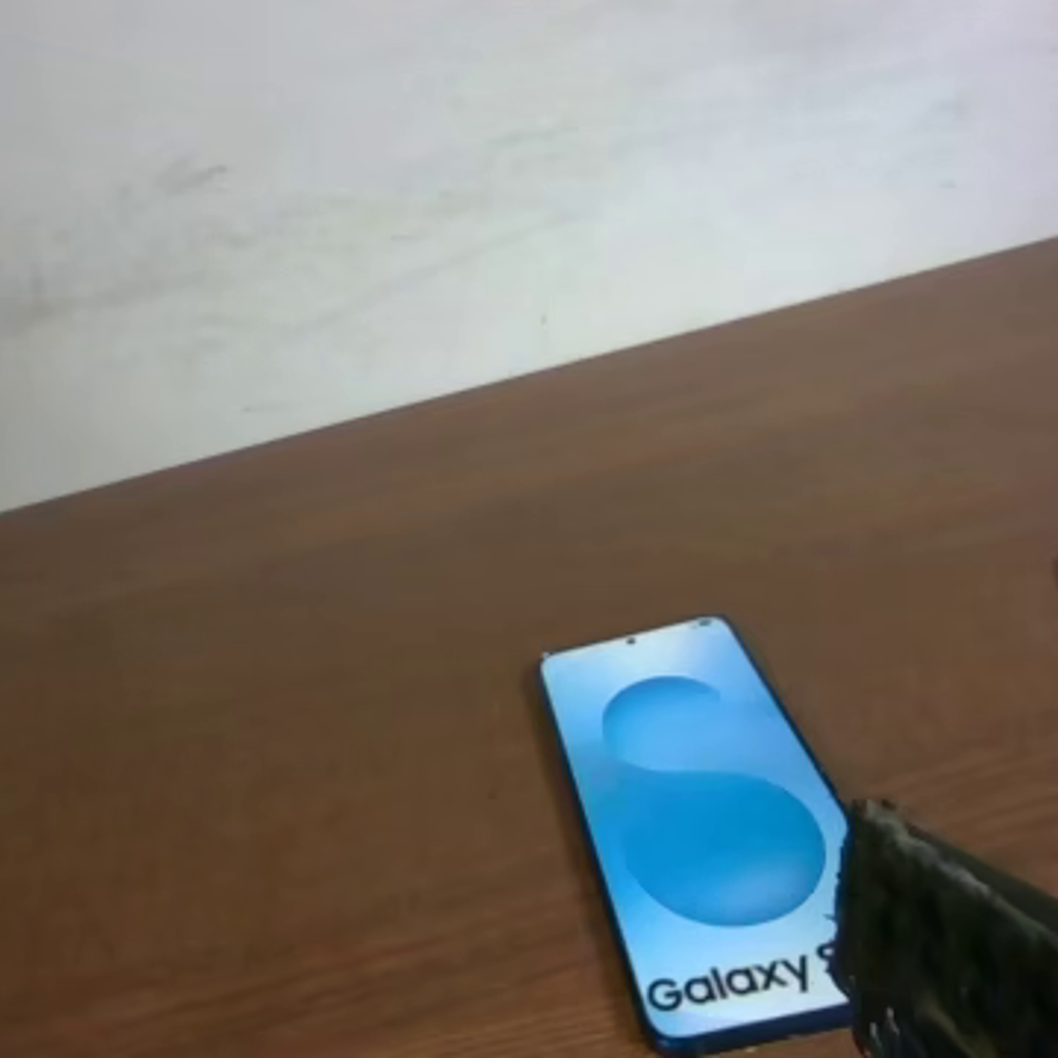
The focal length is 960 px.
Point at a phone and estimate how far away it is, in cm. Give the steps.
Location: (700, 783)
Opposite edges: (597, 869), (837, 799)
Size in pixels = √((837 − 597)² + (869 − 799)²) = 250 px
Physical size ≈ 7.4 cm
Distance from the camera = focal length × physical size ÷ size in pixels = 960 × 7.4 ÷ 250 = 28.4 cm
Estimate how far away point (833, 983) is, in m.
0.241
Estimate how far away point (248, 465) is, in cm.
60.8
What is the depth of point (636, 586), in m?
0.404
